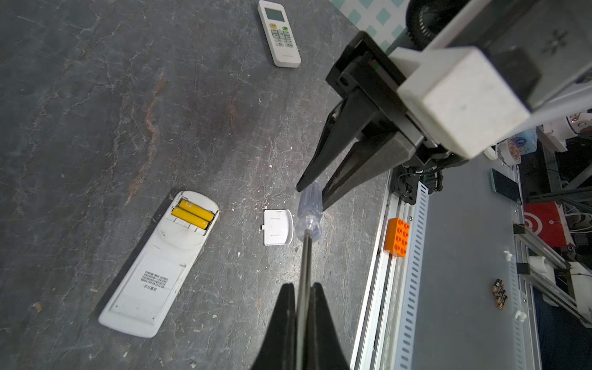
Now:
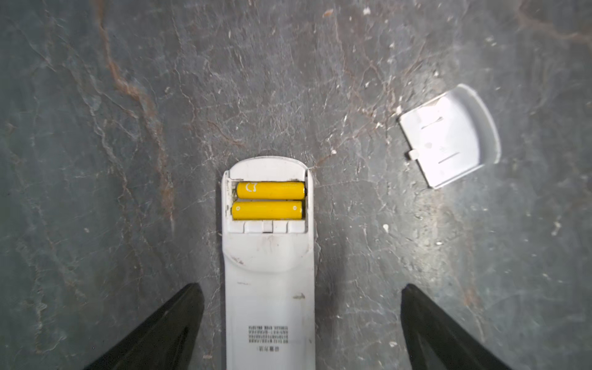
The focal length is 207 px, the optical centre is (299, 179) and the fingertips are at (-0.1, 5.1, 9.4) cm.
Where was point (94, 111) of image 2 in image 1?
[121, 123]
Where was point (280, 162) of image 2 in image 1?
[209, 200]
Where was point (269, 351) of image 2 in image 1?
[149, 289]
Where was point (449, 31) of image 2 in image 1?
[293, 190]
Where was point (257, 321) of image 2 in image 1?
[152, 270]
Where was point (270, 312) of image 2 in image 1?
[163, 268]
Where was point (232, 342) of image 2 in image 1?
[129, 277]
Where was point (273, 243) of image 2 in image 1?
[186, 233]
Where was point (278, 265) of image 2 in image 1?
[182, 245]
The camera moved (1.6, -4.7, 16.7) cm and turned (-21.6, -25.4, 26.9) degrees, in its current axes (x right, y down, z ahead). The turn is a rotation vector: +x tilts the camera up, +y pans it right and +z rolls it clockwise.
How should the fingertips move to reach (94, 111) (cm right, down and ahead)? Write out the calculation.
Same point in image 1: (121, 123)
Lens distortion: small
Without the rotation = (121, 123) rotated by (21.6, 25.4, -26.9) degrees = (211, 115)
Shift in x = 211 − 94 = 117 px
Pixels from centre = 211 − 299 = -88 px
Depth = (focal length × move right − pixels from centre × move ahead) ÷ shift = (207 × 1.6 − (-88) × 16.7) ÷ 117 = (331.2 − (-1469.6)) ÷ 117 = 1800.8 ÷ 117 = 15.4 cm
Right of the camera ≈ -15.4 cm
Down from the camera ≈ -4.7 cm
Offset = (right, down, depth) − fingertips = (-15.4, -4.7, 15.4) − (-0.1, 5.1, 9.4) = (-15.3, -9.8, 6.0) cm
Would the fingertips close on that exact spot? no
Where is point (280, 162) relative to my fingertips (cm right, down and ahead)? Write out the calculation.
Same point in image 1: (209, 200)
Lens distortion: small, but non-square pixels can throw off triangulation
Depth by eye ≈ 12.5 cm
Right of the camera = (x − centre x) × depth ÷ focal length = (280 − 299) × 12.5 ÷ 207 = -1.1 cm
Down from the camera = (y − centre y) × depth ÷ focal length = (162 − 179) × 12.5 ÷ 207 = -1.0 cm
Offset = (right, down, depth) − fingertips = (-1.1, -1.0, 12.5) − (-0.1, 5.1, 9.4) = (-1.0, -6.1, 3.1) cm
Would the fingertips close on that exact spot? no
